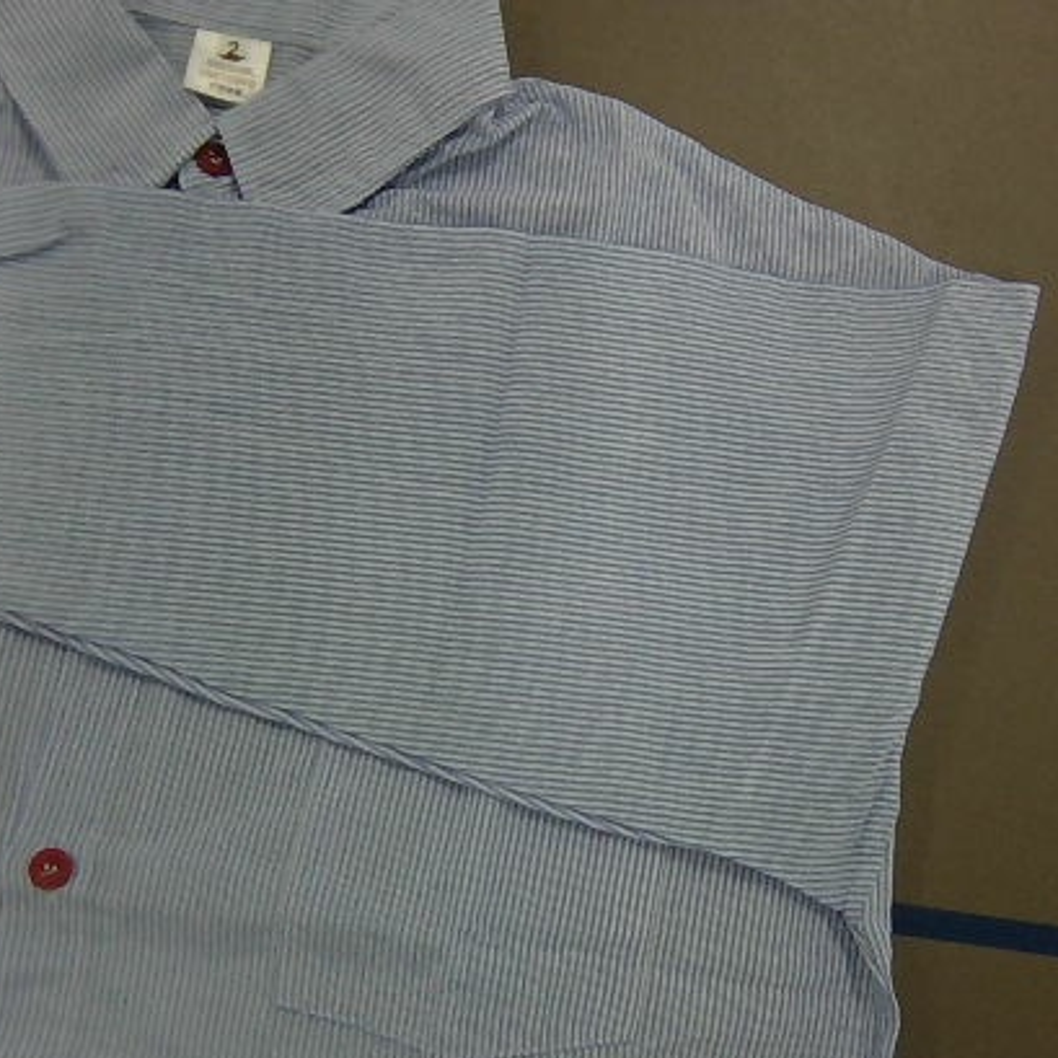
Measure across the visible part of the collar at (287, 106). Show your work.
True size ≈ 15.5 cm
Edge pixels: (19, 106), (485, 106)
Apparent size = 485 − 19 = 466 px
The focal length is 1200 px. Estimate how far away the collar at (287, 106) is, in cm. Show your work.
Depth = focal length × true size ÷ apparent size = 1200 × 15.5 ÷ 466 = 39.9 cm
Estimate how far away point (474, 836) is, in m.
0.379
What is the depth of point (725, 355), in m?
0.408
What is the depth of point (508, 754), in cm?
38.2
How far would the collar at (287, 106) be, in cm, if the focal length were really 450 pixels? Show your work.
Depth = focal length × true size ÷ apparent size = 450 × 15.5 ÷ 466 = 15.0 cm
